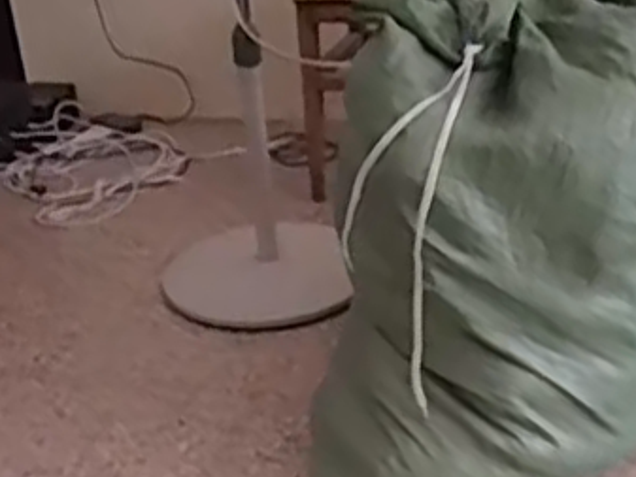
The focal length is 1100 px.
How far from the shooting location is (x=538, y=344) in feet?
4.05

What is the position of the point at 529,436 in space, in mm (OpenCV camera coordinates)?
(241, 226, 1243)

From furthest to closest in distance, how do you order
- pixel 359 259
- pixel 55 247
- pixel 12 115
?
pixel 12 115 → pixel 55 247 → pixel 359 259

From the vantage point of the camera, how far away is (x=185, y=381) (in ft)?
5.32

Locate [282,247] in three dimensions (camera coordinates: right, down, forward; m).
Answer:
(-0.061, 0.016, 1.860)

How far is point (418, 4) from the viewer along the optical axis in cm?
131.3

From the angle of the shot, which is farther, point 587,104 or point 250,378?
point 250,378

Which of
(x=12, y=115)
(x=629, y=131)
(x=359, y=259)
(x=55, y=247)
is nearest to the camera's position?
(x=629, y=131)

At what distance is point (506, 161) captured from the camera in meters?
1.15

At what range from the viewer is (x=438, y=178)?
1.16m

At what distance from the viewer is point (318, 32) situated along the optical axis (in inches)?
80.81

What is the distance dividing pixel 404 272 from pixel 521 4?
0.34 m

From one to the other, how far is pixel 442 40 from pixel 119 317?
848 millimetres

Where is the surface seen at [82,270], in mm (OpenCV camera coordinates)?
(-428, 58, 1987)

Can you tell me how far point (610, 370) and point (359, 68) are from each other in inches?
17.85

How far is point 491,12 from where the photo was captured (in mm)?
1246

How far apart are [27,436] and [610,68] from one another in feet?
3.00

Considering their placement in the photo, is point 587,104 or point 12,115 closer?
point 587,104

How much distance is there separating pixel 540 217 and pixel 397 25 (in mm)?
281

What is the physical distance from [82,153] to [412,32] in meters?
1.26

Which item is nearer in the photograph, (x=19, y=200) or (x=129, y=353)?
(x=129, y=353)

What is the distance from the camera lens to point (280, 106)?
2376 mm

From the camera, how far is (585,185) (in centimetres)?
116.2
